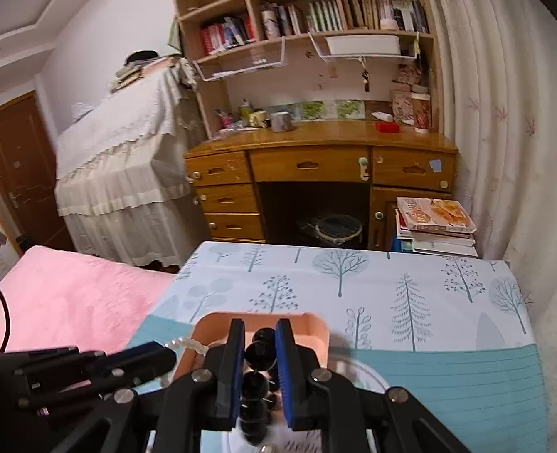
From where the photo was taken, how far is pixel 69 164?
1.485 meters

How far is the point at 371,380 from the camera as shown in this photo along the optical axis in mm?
248

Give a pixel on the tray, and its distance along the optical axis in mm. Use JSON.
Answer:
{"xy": [314, 327], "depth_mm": 300}

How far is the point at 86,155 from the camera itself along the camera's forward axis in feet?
4.499

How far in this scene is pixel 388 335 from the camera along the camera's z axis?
0.297 m

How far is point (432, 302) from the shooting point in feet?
1.068

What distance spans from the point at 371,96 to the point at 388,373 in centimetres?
134.6

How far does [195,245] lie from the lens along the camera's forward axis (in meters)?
1.400

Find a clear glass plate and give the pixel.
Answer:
(366, 379)

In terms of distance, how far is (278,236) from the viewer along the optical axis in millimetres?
1349

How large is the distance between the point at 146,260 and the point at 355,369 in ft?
5.224

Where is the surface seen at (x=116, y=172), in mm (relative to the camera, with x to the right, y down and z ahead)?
(-907, -338, 1215)

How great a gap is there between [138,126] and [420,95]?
136.9cm

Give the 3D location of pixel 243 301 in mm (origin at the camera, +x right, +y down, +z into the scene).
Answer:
(-56, 121, 394)

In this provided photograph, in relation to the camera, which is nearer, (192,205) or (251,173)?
(251,173)

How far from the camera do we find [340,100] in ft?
4.167

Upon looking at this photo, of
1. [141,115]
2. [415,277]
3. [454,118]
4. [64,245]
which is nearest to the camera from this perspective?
[415,277]

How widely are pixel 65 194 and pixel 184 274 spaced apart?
1.906 m

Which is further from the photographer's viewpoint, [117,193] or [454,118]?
[117,193]

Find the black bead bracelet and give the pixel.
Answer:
(256, 389)
